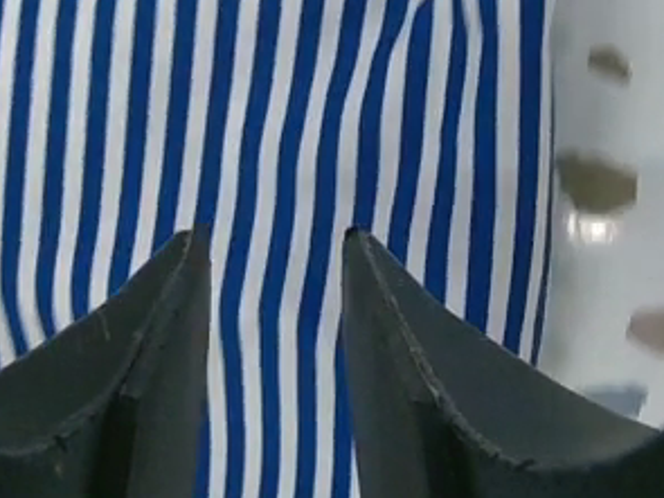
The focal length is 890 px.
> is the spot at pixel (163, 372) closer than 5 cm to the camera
Nope
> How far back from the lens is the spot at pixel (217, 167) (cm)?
~23.1 cm
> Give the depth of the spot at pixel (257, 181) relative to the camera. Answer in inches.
~9.0 in
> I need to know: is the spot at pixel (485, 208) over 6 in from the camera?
Yep
